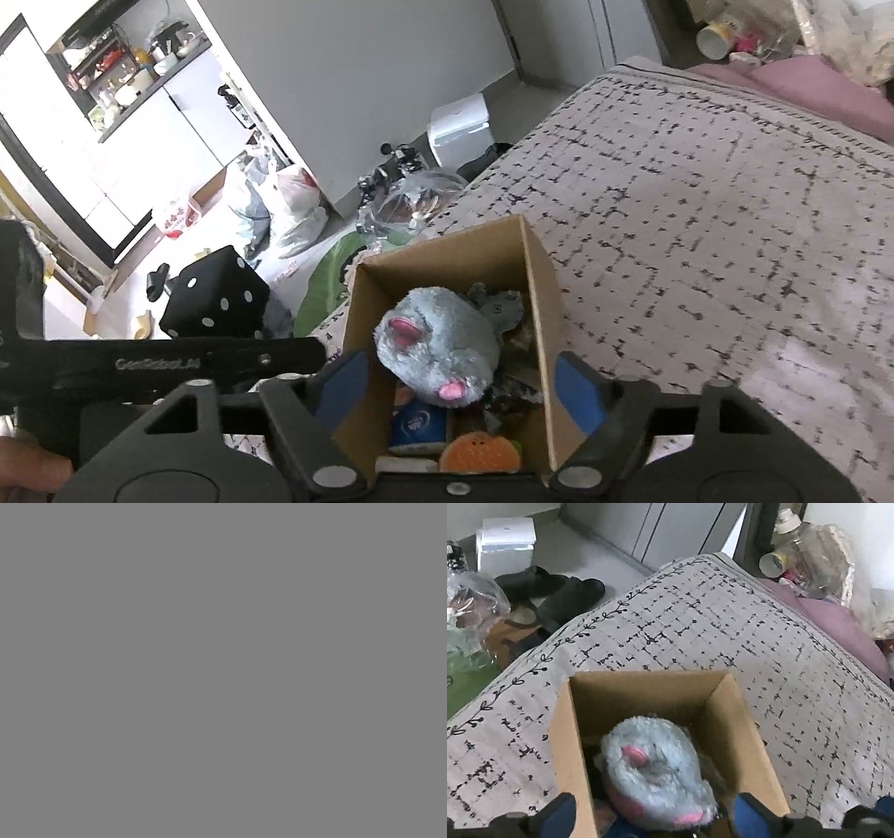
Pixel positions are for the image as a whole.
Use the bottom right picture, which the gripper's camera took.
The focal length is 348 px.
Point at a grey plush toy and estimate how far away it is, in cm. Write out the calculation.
Location: (656, 774)
Opposite edges: (618, 723), (694, 830)
Apparent span = √((694 - 618)² + (830 - 723)²) = 131 px
Actual span ≈ 10.7 cm
Distance = focal length · actual span / apparent span = 348 · 10.7 / 131 = 28.4 cm
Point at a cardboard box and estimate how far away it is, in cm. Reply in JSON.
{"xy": [567, 760], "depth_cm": 27.0}
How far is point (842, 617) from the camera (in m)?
0.68
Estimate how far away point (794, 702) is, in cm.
48.6
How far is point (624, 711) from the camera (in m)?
0.33
